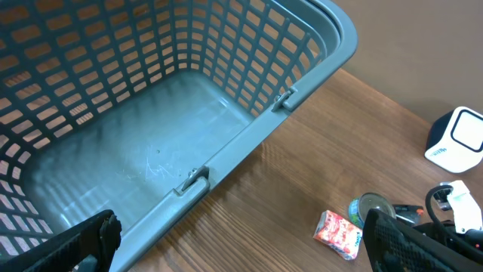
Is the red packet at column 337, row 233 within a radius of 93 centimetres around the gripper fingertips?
Yes

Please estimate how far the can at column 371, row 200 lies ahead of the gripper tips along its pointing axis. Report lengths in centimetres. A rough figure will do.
28 centimetres along the approach axis.

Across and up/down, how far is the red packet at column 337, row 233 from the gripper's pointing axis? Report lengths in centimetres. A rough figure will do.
The gripper should go 16 centimetres to the right and 25 centimetres down.

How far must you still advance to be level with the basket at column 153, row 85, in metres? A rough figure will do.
It's 0.40 metres.

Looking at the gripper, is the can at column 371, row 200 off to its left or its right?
For the can at column 371, row 200, it's right.

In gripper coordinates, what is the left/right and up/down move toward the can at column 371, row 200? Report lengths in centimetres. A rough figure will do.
To line the gripper up with the can at column 371, row 200 in its own frame, it should move 24 centimetres to the right and 23 centimetres down.

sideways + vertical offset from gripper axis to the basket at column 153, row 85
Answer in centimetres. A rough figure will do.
To line the gripper up with the basket at column 153, row 85 in its own frame, it should move 17 centimetres to the left and 5 centimetres down.

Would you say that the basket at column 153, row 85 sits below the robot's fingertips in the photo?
No.

